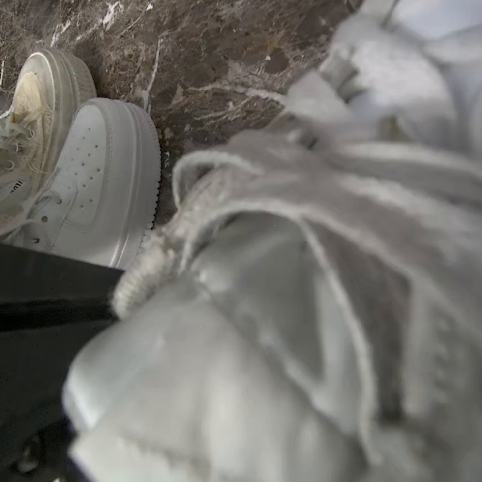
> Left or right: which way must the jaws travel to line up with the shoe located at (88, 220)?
Left.
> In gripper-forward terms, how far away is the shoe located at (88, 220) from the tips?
5.0 inches.
